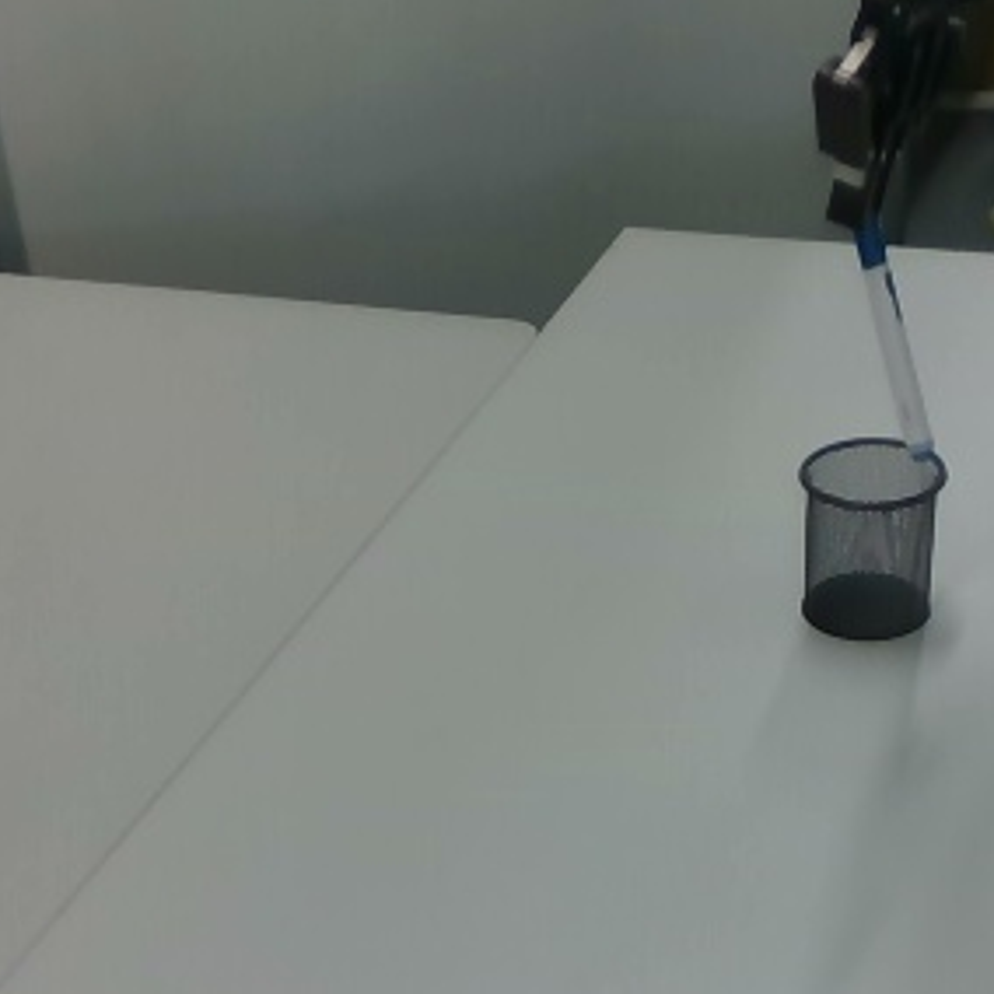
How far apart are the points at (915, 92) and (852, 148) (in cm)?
5.6
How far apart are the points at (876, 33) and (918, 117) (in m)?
0.09
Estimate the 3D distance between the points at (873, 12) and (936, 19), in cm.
5.9
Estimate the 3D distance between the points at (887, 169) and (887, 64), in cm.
8.1
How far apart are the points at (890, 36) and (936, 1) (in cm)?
2.7
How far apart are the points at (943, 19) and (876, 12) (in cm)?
6.9
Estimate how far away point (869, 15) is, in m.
1.07
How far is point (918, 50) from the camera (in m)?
1.09
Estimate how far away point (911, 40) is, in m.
1.09
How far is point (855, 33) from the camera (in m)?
1.08
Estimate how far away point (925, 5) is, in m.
1.06
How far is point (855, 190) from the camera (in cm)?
114.1
